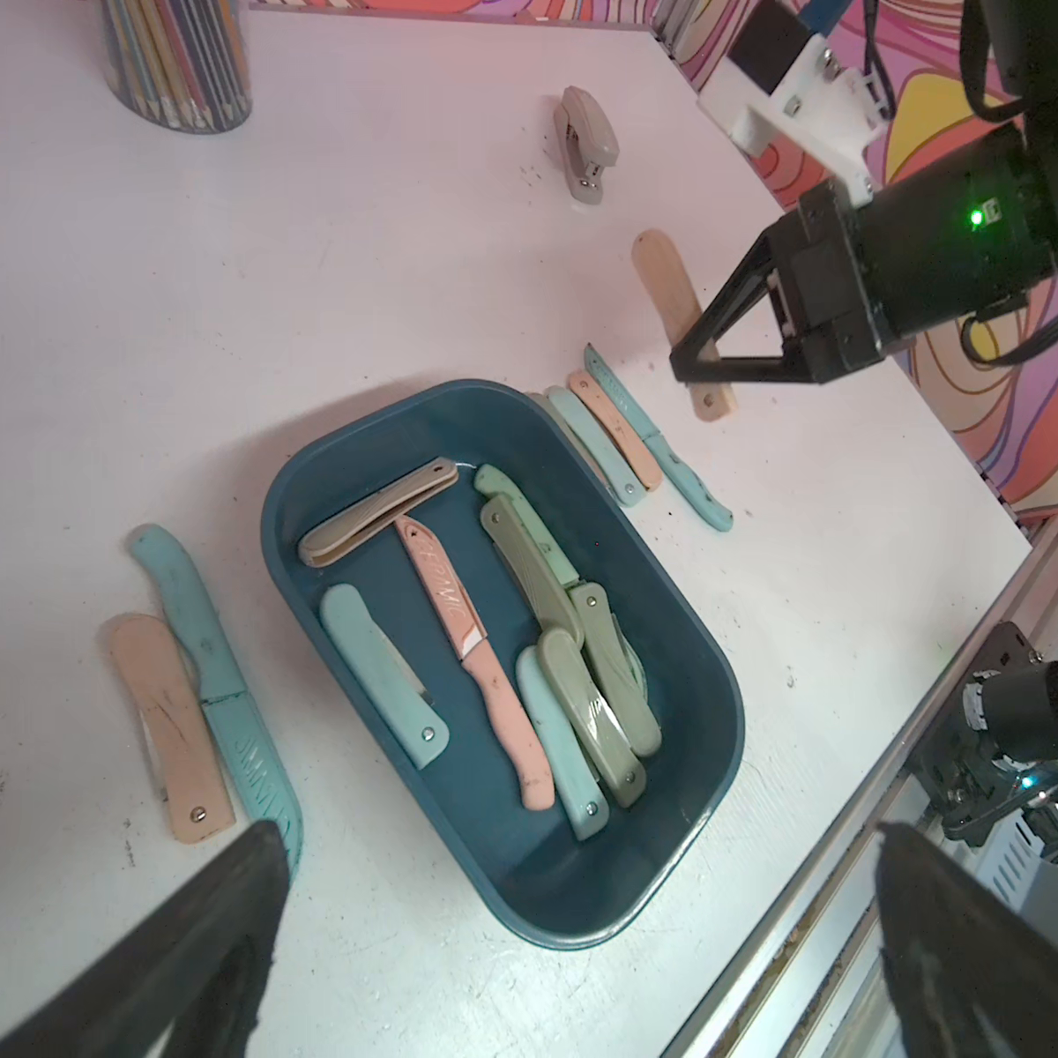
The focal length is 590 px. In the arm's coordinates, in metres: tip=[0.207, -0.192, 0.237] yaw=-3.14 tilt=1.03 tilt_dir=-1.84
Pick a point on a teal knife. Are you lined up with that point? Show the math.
Teal knife: at (210, 677)
Going straight down, the gripper lands at: (378, 862)
Error right in the picture: about -0.085 m
Error up in the picture: about 0.068 m
Picture right, in the arm's axes = (cos(yaw), sin(yaw)) = (cos(-3.14), sin(-3.14)) = (-1.000, -0.002)
Picture up, in the arm's axes = (-sin(yaw), cos(yaw)) = (0.002, -1.000)
Move = error right * picture right + error up * picture up = -0.085 * (-1.000, -0.002) + 0.068 * (0.002, -1.000) = (0.085, -0.068) m
New position = tip + move = (0.207, -0.192) + (0.085, -0.068) = (0.292, -0.260) m
Distance to move = sqrt(0.085^2 + (-0.068)^2) = 0.109 m
Lined up (within 0.02 m)? 0.109 >= 0.02, so no
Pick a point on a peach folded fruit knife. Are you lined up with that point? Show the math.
Peach folded fruit knife: at (668, 274)
Going straight down, the gripper lands at: (378, 862)
Error right in the picture: about 0.088 m
Error up in the picture: about 0.252 m
Picture right, in the arm's axes = (cos(yaw), sin(yaw)) = (cos(-3.14), sin(-3.14)) = (-1.000, -0.002)
Picture up, in the arm's axes = (-sin(yaw), cos(yaw)) = (0.002, -1.000)
Move = error right * picture right + error up * picture up = 0.088 * (-1.000, -0.002) + 0.252 * (0.002, -1.000) = (-0.087, -0.252) m
New position = tip + move = (0.207, -0.192) + (-0.087, -0.252) = (0.120, -0.444) m
Distance to move = sqrt((-0.087)^2 + (-0.252)^2) = 0.267 m
Lined up (within 0.02 m)? 0.267 >= 0.02, so no
